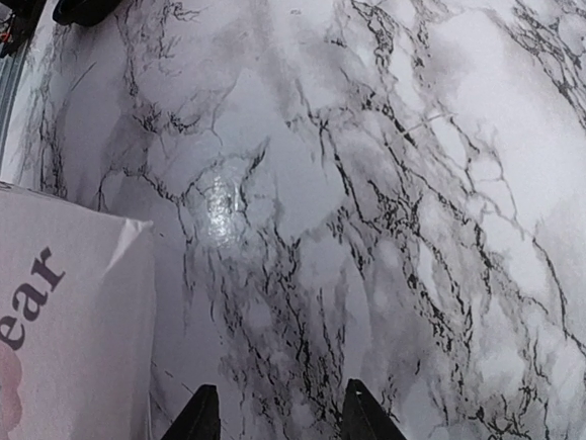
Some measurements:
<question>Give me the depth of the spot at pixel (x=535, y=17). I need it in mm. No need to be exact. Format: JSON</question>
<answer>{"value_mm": 111}</answer>
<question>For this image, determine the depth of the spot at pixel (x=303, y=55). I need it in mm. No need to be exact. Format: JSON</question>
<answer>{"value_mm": 144}</answer>
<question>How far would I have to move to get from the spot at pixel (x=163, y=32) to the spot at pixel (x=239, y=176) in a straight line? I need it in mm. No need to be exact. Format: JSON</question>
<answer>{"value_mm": 117}</answer>
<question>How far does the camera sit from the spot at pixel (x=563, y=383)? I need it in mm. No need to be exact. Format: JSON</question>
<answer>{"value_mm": 87}</answer>
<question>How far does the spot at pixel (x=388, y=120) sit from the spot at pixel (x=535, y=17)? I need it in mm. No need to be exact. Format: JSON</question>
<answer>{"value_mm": 90}</answer>
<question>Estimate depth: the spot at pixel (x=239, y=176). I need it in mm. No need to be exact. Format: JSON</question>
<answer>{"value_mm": 142}</answer>
